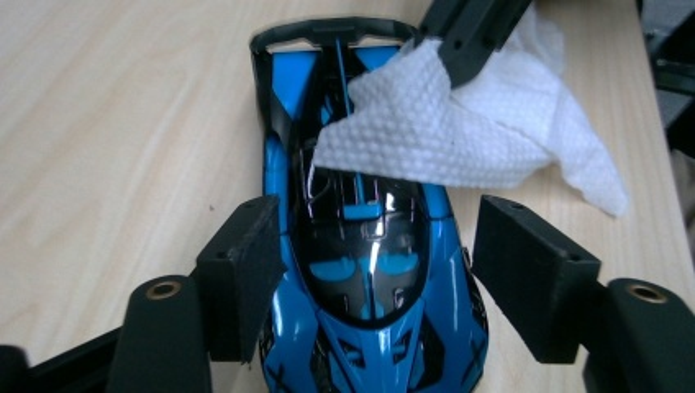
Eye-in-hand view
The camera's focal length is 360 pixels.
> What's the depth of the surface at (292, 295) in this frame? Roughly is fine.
0.10 m
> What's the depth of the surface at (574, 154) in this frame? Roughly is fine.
0.14 m
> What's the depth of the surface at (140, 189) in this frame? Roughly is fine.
0.14 m
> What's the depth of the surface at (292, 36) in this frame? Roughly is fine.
0.13 m
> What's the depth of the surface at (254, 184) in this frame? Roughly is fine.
0.15 m
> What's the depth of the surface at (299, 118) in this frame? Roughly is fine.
0.12 m
